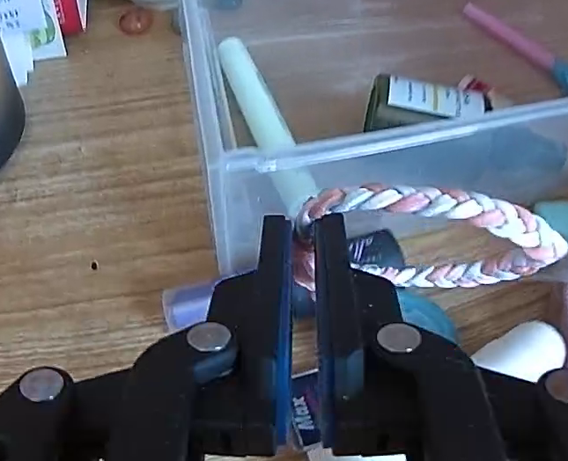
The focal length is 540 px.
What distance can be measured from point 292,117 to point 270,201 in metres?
0.102

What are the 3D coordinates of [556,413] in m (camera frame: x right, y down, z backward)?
(0.035, 0.027, -0.064)

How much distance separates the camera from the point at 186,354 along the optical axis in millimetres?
78

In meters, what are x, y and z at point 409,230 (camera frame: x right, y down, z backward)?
(0.053, 0.001, -0.226)

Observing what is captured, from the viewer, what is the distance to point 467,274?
14.6cm

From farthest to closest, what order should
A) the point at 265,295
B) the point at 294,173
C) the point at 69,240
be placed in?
the point at 69,240
the point at 294,173
the point at 265,295

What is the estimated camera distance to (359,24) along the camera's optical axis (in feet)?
0.995

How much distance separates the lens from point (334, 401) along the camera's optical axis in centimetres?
7.5

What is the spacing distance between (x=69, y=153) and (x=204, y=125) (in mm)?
121

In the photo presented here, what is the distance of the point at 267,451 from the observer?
0.072 metres

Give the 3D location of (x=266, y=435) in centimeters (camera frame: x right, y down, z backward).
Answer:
(-0.3, 2.8, -7.1)

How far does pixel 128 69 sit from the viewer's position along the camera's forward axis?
0.278 m

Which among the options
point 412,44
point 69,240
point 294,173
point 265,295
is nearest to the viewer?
point 265,295

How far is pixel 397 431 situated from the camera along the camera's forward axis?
72mm

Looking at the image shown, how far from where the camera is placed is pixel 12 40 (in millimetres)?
261

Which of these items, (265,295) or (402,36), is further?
(402,36)

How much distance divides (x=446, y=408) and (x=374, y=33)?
10.72 inches

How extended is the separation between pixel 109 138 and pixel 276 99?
0.283 ft

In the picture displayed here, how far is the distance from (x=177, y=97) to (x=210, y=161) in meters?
0.134

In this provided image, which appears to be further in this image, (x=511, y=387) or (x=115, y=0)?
(x=115, y=0)

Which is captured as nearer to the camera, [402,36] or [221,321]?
[221,321]

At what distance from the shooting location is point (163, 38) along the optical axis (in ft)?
0.963

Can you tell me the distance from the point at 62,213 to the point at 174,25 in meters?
0.137
